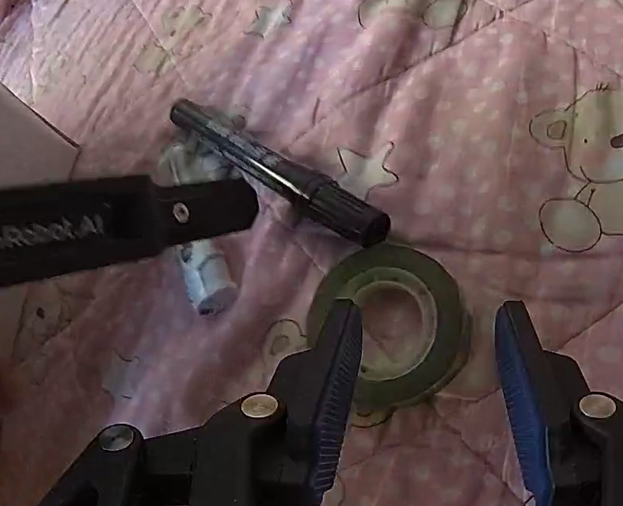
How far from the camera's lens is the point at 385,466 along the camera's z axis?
5.14 inches

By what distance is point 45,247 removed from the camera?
0.288 ft

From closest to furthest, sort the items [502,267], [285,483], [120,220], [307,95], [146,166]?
[285,483]
[120,220]
[502,267]
[307,95]
[146,166]

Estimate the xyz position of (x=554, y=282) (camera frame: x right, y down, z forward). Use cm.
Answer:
(6.7, 1.0, 12.4)

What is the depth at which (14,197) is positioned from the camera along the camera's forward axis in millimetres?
83

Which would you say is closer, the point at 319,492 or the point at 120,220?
the point at 319,492

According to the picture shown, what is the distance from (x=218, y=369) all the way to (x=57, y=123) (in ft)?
0.833

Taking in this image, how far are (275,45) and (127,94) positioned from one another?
0.113m

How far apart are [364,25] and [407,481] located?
181mm

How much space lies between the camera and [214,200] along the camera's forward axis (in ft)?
0.497

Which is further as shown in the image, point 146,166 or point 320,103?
point 146,166

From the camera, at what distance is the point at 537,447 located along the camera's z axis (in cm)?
7.1

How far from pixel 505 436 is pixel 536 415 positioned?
5.0 centimetres

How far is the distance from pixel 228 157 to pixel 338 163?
0.050 m

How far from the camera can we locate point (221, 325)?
6.87 inches

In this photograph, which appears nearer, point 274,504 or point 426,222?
point 274,504

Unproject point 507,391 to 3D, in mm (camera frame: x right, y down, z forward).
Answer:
(40, 31, 96)

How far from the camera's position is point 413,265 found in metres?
0.139

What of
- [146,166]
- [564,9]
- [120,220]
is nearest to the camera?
[120,220]

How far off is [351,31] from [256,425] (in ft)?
0.580

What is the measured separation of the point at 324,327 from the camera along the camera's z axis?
0.110m

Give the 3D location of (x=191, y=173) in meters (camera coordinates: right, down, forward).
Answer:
(-0.055, -0.034, 0.213)

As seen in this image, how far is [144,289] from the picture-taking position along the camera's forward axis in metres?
0.203
